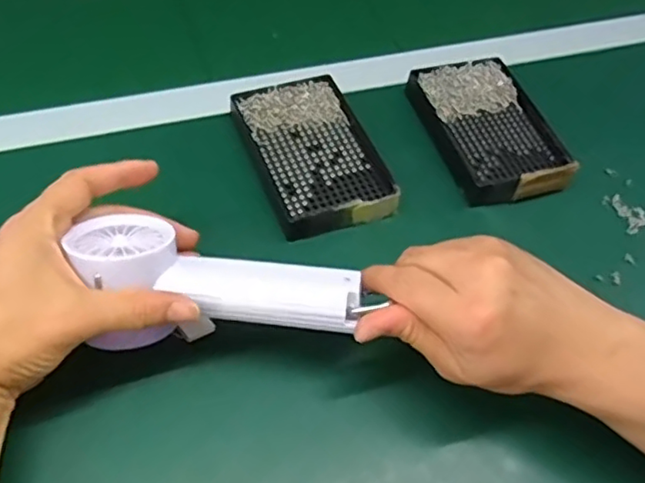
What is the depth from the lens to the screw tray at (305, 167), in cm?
48.2
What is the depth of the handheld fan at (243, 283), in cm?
35.6
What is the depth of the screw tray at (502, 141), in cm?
51.2
